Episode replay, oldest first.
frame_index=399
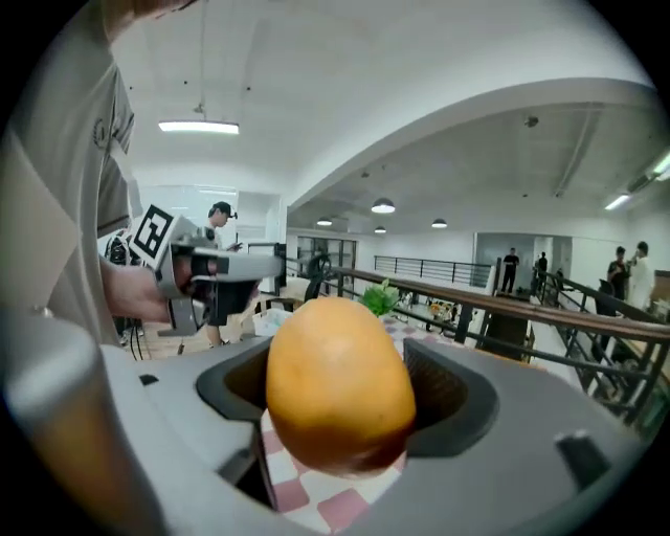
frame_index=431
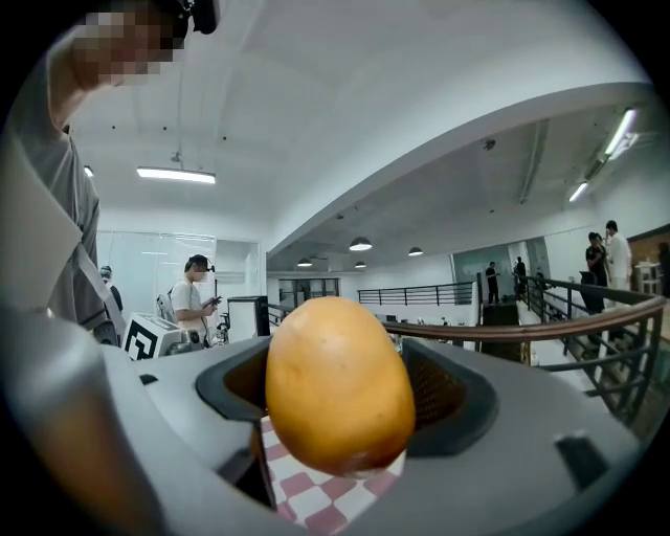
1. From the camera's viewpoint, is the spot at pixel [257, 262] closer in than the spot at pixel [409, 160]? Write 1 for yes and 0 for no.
0
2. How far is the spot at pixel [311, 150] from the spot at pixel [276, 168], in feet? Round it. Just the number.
4
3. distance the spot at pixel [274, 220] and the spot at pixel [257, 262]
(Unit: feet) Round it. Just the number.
3
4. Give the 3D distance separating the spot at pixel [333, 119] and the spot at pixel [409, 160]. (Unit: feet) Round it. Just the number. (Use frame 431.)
4
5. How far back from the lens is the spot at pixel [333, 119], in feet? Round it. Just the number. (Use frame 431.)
5
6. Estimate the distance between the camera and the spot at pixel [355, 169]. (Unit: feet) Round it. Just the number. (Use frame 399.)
5
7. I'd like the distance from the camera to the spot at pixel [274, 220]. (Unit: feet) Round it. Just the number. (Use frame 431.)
10
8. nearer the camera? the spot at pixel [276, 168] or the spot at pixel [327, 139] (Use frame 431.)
spot at pixel [327, 139]
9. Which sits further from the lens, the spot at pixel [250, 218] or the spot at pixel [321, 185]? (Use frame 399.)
spot at pixel [250, 218]
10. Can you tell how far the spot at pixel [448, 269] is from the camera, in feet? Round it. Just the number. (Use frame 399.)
18
